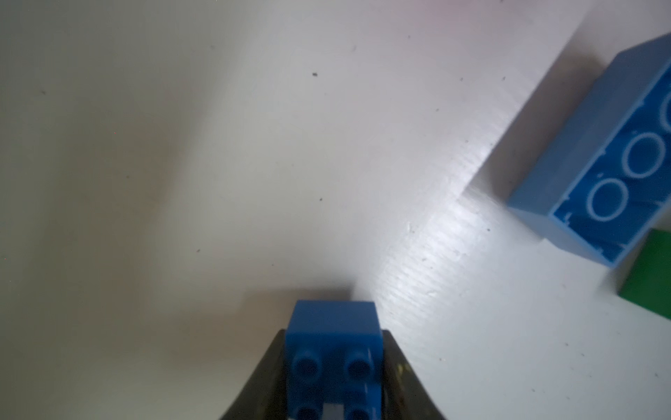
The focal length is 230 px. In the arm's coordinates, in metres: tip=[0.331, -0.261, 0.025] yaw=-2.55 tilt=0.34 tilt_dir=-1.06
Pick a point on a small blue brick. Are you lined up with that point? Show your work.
Small blue brick: at (333, 349)
Going straight down, the gripper lands at: (334, 341)
Offset right in the picture ≈ -0.001 m
Offset up in the picture ≈ 0.011 m (as if seen from straight overhead; perspective puts the point's pixel below the landing spot)
Picture right, in the arm's axes = (cos(yaw), sin(yaw)) = (cos(-2.55), sin(-2.55)) = (-0.830, -0.558)
Picture up, in the arm's axes = (-sin(yaw), cos(yaw)) = (0.558, -0.830)
Move = offset right × picture right + offset up × picture up = -0.001 × (-0.830, -0.558) + 0.011 × (0.558, -0.830) = (0.007, -0.009) m
New position = tip + move = (0.331, -0.261) + (0.007, -0.009) = (0.338, -0.270) m
Distance to move = √(0.007² + (-0.009)²) = 0.011 m
Lined up (within 0.02 m)? 0.011 < 0.02, so yes
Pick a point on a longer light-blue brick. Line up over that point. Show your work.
Longer light-blue brick: at (588, 153)
Going straight down, the gripper lands at: (334, 341)
Offset right in the picture ≈ 0.080 m
Offset up in the picture ≈ 0.069 m
Picture right, in the arm's axes = (cos(yaw), sin(yaw)) = (cos(-2.55), sin(-2.55)) = (-0.830, -0.558)
Picture up, in the arm's axes = (-sin(yaw), cos(yaw)) = (0.558, -0.830)
Move = offset right × picture right + offset up × picture up = 0.080 × (-0.830, -0.558) + 0.069 × (0.558, -0.830) = (-0.028, -0.102) m
New position = tip + move = (0.331, -0.261) + (-0.028, -0.102) = (0.303, -0.363) m
Distance to move = √((-0.028)² + (-0.102)²) = 0.106 m
Lined up before the move (within 0.02 m)? 0.106 ≥ 0.02, so no
